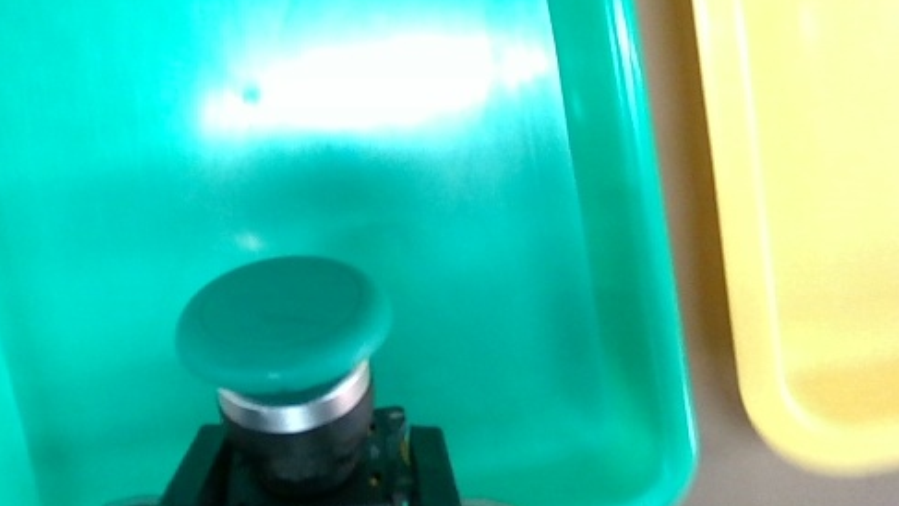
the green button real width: 0.040 metres
